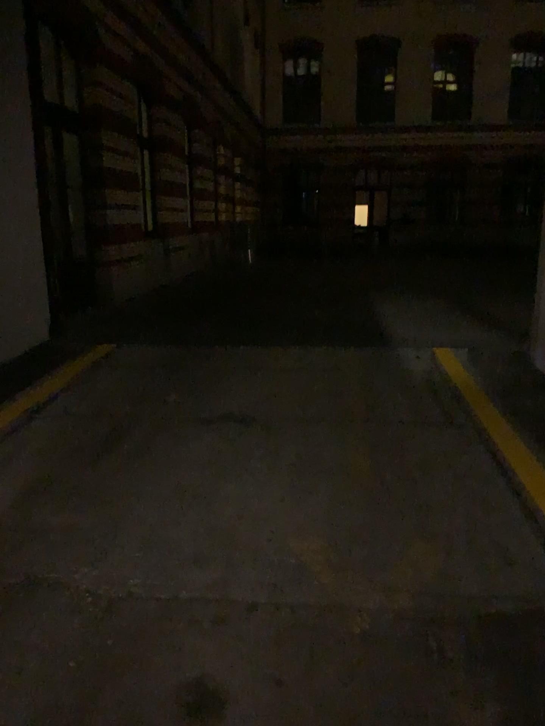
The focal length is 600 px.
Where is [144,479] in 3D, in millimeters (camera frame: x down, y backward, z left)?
(664, -3199, 675)

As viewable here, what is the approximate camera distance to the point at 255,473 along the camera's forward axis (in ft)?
10.7

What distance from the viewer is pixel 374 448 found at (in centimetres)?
354

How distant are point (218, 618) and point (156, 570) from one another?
1.31ft

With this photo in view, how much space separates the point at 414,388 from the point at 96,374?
2.52 m

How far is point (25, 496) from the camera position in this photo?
3043mm

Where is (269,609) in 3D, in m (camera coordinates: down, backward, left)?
(0.94, -2.22, 0.01)

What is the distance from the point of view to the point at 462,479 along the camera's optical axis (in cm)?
315

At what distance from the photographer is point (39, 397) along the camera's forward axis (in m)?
4.36

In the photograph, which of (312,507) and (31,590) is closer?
(31,590)

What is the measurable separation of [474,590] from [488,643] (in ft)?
0.92

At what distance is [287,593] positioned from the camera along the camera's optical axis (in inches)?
91.0

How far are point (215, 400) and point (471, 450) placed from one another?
5.84ft

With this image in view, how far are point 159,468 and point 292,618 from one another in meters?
1.38

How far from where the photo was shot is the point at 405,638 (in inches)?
81.7

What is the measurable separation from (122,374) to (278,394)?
1.34 metres

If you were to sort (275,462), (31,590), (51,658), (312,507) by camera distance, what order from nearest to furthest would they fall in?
(51,658), (31,590), (312,507), (275,462)

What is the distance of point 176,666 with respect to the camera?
197cm

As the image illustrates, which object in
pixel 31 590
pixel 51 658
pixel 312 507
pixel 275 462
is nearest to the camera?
pixel 51 658

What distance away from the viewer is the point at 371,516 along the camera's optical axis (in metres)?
2.82

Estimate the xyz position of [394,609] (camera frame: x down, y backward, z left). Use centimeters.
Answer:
(94, -221, -45)

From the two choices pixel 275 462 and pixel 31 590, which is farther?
pixel 275 462
